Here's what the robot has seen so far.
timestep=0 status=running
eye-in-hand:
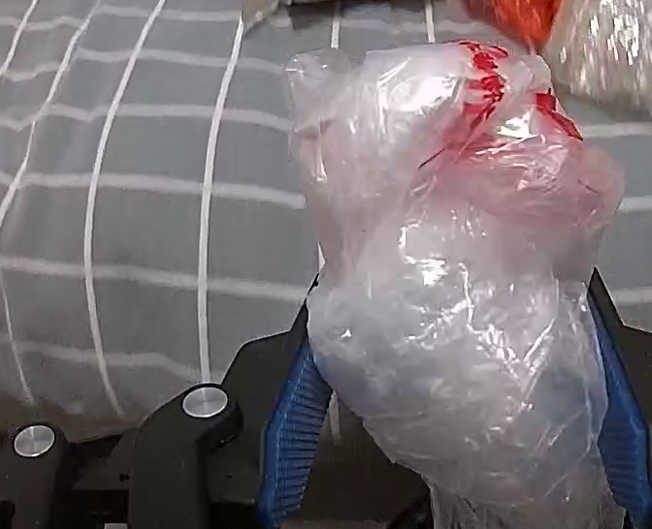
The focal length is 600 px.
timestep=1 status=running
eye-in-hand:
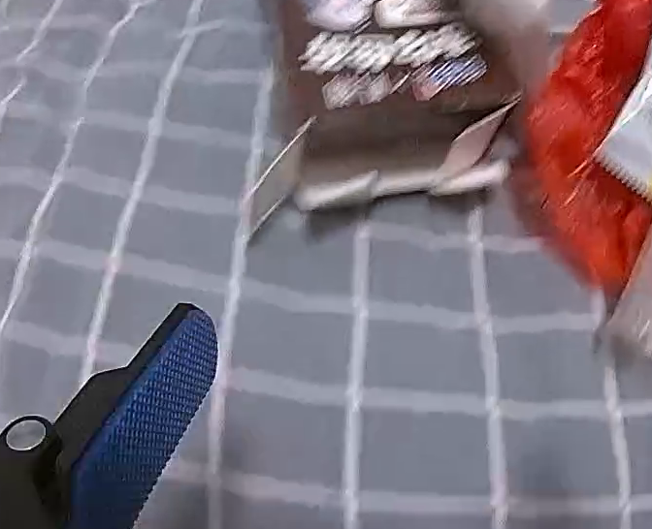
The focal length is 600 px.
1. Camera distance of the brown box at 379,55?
Depth: 0.232 m.
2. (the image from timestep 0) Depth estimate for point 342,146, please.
Its depth is about 0.083 m.
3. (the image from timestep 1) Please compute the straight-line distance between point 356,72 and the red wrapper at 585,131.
About 0.095 m, straight-line.
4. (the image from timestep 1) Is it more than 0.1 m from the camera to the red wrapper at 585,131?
yes
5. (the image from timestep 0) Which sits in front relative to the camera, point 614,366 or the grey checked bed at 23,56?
The nearer one is point 614,366.
